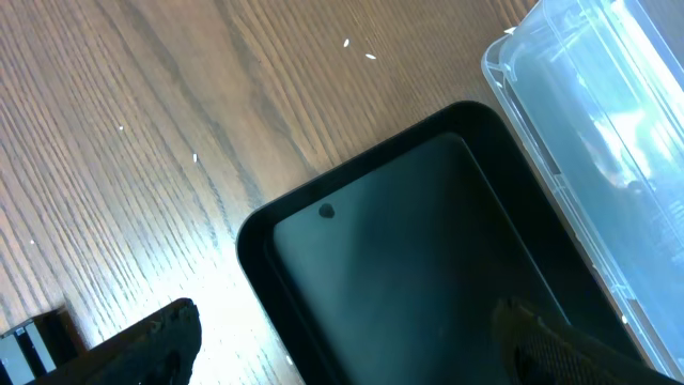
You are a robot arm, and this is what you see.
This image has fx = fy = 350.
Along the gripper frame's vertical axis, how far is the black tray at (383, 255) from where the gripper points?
down: 3.1 in
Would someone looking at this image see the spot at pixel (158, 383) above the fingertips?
no
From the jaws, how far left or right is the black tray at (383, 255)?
right: 1.1 in
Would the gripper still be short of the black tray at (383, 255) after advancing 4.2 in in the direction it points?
yes
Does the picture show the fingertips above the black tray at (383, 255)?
no
